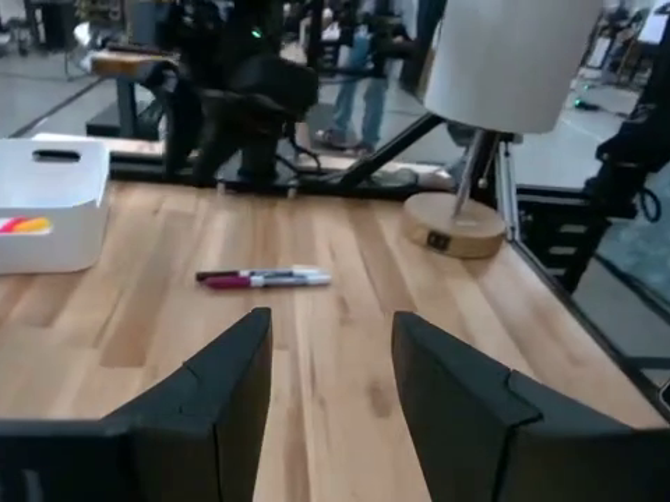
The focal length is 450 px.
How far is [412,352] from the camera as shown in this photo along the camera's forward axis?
9.2 cm

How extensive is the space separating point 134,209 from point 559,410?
61.7 centimetres

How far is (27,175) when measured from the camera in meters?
0.55

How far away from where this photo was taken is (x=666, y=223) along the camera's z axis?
2.33 metres

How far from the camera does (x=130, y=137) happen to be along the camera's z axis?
168.7 centimetres

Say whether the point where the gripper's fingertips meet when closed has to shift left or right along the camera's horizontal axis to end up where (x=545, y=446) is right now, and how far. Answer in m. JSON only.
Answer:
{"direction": "right", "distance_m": 0.024}

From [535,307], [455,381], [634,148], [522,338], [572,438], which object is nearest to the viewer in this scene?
[572,438]

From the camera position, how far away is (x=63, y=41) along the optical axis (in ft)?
15.81

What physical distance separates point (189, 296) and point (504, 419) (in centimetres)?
43.2

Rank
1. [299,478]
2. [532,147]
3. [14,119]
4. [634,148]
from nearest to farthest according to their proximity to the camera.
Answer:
1. [299,478]
2. [634,148]
3. [14,119]
4. [532,147]

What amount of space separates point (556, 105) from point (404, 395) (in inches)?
20.86

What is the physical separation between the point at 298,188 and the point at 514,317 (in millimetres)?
361

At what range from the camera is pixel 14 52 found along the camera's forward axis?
4.74 m

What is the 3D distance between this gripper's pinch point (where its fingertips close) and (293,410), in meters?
0.27

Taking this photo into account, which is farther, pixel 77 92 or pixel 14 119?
pixel 77 92

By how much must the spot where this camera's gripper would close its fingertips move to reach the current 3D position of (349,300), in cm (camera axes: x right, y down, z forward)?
(1.4, 3.4, 38.3)

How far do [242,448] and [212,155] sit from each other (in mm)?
326

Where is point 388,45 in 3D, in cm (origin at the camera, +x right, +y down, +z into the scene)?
(19.3, -75.3, 167.3)

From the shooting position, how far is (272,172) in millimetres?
706

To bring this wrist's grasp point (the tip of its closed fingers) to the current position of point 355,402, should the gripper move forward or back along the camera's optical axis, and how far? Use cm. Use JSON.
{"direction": "forward", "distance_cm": 26.4}

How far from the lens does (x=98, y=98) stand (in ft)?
12.68

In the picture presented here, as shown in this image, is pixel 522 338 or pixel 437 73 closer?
pixel 522 338

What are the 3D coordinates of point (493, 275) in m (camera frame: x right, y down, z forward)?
(0.198, 0.031, 0.587)

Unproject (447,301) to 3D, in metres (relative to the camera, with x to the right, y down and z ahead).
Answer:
(0.125, 0.057, 0.519)

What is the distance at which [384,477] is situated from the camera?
320 millimetres

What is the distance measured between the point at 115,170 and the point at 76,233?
0.26 meters

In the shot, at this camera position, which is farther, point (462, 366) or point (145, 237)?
point (145, 237)
